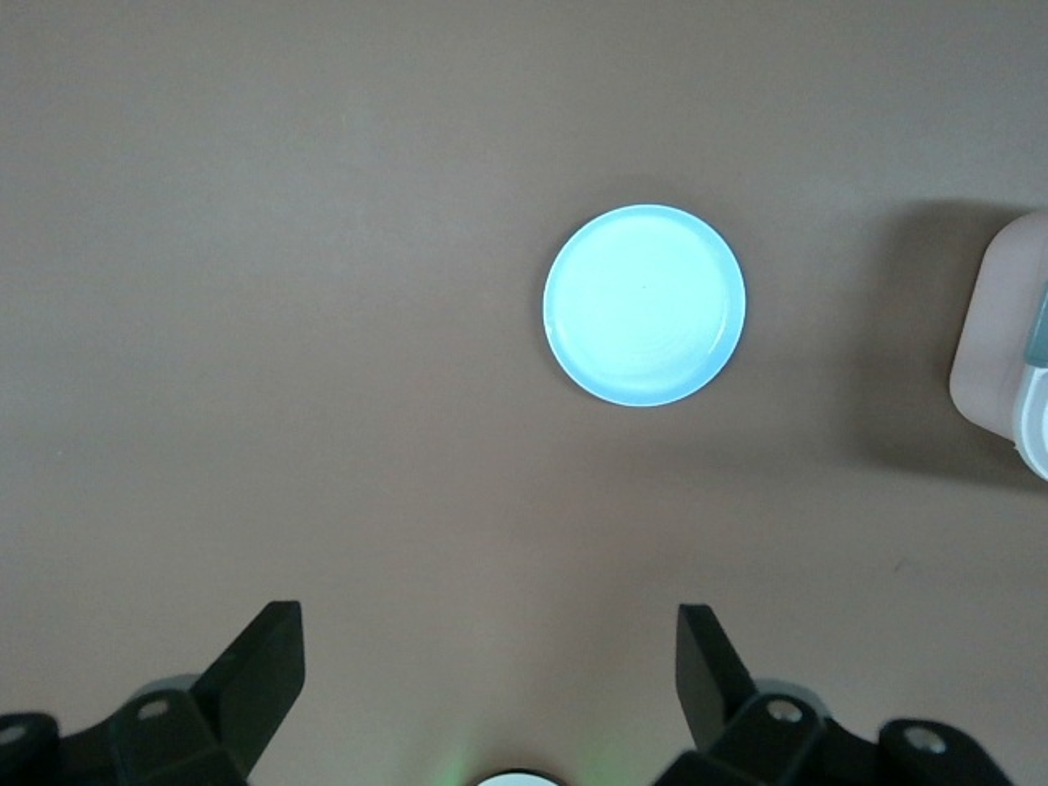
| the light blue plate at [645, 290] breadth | 7.2 inches |
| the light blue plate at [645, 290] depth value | 23.3 inches |
